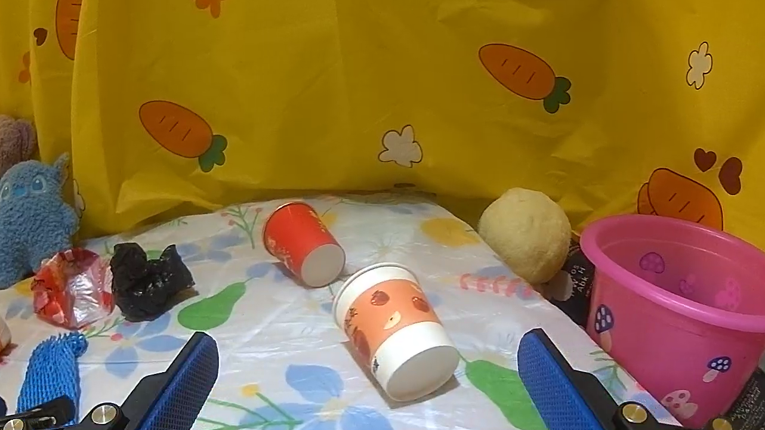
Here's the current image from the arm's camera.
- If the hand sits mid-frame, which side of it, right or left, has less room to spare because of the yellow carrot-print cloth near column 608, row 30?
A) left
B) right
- B
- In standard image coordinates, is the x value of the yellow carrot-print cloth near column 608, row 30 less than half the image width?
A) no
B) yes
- A
